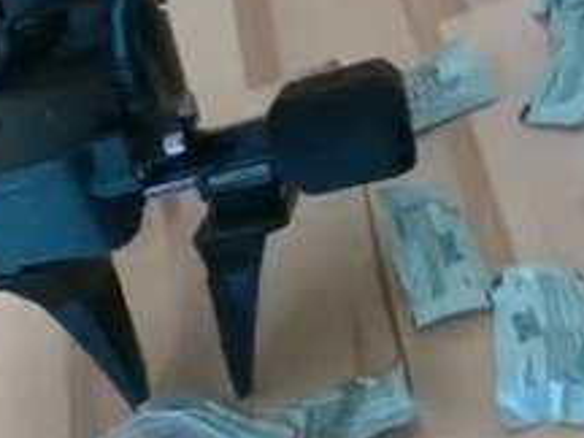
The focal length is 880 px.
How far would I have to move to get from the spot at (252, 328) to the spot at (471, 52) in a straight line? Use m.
Around 0.156 meters
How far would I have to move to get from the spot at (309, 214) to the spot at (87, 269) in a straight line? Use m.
Around 0.098 meters
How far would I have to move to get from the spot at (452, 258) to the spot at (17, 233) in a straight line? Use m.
Around 0.160 meters
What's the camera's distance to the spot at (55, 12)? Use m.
Around 0.255 meters
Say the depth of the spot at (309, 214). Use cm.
Around 35.7 centimeters
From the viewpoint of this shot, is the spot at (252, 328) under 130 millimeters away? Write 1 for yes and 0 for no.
0
